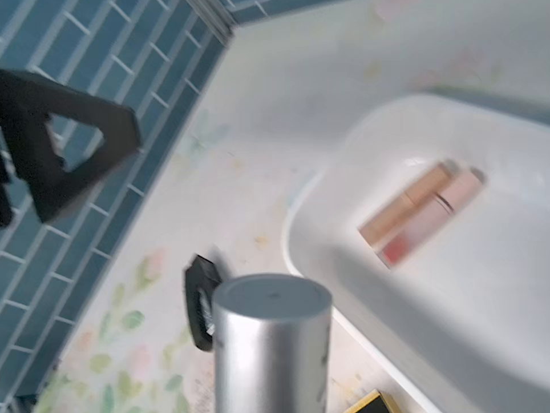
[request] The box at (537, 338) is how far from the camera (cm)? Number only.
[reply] 24.5
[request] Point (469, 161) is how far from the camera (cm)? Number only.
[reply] 32.9
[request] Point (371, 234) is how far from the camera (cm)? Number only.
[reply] 32.8
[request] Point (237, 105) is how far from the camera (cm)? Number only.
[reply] 59.6
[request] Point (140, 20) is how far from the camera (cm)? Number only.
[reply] 66.9
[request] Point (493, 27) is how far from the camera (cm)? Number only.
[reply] 38.9
